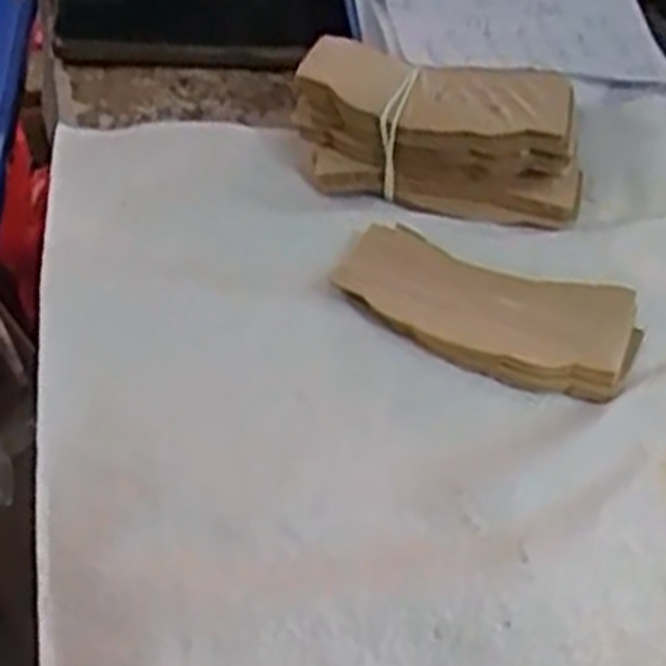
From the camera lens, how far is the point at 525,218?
1.587ft

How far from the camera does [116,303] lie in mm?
423

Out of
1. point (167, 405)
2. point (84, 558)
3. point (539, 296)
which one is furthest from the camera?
point (539, 296)

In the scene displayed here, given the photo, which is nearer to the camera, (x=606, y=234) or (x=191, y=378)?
(x=191, y=378)

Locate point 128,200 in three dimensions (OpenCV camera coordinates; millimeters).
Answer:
(-84, -53, 477)

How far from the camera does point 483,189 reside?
0.484 meters

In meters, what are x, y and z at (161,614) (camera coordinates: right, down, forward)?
(-0.050, 0.082, 0.323)

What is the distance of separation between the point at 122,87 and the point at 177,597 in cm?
29.6

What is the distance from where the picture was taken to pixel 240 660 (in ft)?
1.021

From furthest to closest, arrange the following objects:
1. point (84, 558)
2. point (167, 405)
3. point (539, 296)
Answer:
point (539, 296) > point (167, 405) > point (84, 558)

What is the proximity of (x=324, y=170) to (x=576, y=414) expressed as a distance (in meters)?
0.167

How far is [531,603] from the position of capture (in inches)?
12.90

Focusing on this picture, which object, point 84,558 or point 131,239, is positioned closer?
point 84,558

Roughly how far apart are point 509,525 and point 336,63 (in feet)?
0.764

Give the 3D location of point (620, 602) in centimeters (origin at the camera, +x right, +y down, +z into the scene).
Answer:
(8.7, 8.2, 33.2)

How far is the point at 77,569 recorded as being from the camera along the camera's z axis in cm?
33.8

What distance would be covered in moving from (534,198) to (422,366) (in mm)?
109

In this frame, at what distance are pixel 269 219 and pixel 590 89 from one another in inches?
6.89

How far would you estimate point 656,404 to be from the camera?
39.7 cm

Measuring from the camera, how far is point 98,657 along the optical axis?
0.319m

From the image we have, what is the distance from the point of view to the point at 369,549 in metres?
0.344

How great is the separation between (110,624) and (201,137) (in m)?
0.253

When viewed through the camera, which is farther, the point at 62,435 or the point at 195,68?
the point at 195,68
